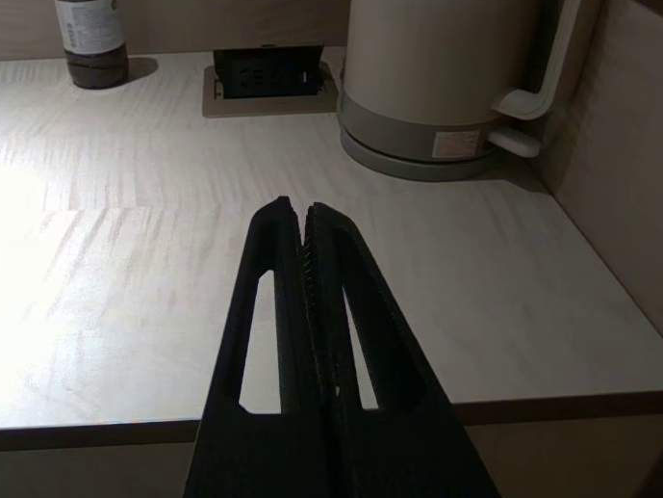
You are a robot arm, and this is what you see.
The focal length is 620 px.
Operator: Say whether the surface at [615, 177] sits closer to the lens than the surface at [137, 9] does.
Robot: yes
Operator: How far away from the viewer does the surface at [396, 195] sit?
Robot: Depth: 49.7 cm.
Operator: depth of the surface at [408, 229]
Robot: It's 46.1 cm away.
